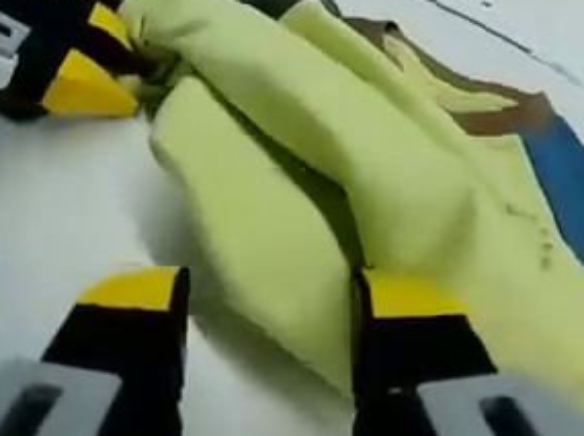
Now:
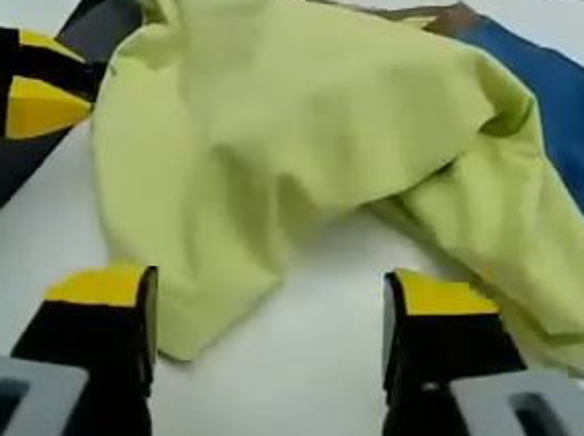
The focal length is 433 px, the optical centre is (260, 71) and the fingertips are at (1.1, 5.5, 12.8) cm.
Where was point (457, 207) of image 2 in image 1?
[500, 301]
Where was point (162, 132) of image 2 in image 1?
[207, 139]
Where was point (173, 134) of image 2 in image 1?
[217, 144]
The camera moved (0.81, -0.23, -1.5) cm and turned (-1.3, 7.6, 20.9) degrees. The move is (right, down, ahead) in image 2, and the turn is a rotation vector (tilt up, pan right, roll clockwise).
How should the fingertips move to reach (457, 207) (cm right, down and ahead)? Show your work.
In image 1: (500, 301)
Lens distortion: too large to triangulate
Estimated depth ≈ 13.6 cm
Right of the camera ≈ 7.0 cm
Down from the camera ≈ 4.8 cm
Offset = (right, down, depth) − fingertips = (7.0, 4.8, 13.6) − (1.1, 5.5, 12.8) = (5.9, -0.7, 0.8) cm
Would closing now pinch that exact spot? no
